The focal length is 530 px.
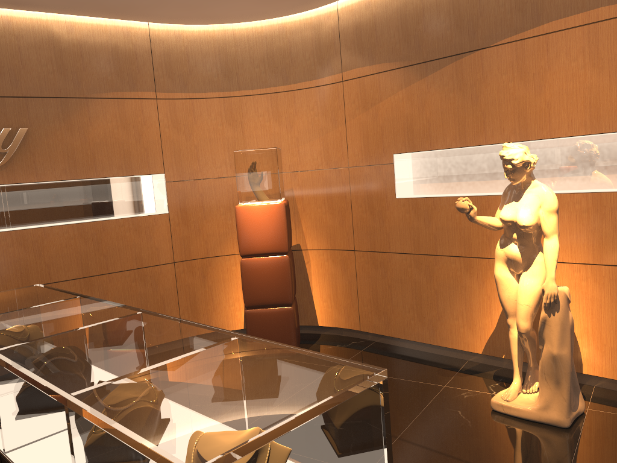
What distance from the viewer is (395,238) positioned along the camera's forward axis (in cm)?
500

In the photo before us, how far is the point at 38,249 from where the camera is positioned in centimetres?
480

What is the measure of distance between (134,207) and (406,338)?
2.94m

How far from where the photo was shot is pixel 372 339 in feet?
17.8

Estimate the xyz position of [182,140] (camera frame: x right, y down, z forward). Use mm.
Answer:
(-1295, -941, 5510)

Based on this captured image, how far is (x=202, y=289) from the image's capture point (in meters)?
5.70

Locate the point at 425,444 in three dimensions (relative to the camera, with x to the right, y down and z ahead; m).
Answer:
(0.74, 1.33, 3.35)

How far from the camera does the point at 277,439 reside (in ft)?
3.66

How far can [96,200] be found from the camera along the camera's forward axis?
507 centimetres

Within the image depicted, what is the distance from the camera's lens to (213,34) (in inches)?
217

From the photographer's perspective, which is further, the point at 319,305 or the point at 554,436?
the point at 319,305

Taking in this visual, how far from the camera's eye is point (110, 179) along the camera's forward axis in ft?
16.9

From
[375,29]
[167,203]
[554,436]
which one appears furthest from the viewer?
[167,203]

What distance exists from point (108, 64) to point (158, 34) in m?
0.61

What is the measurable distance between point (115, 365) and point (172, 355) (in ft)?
0.54

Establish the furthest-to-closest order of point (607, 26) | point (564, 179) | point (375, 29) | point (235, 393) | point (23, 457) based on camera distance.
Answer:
point (375, 29) > point (564, 179) > point (607, 26) > point (23, 457) > point (235, 393)

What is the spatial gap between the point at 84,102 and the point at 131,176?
0.80m

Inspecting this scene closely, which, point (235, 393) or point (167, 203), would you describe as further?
point (167, 203)

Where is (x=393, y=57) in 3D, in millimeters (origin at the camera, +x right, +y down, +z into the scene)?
(754, -1548, 4757)

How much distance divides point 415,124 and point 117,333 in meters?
3.46

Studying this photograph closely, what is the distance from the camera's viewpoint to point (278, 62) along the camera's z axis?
552cm

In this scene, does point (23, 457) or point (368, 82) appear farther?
point (368, 82)

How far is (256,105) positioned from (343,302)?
7.41 feet
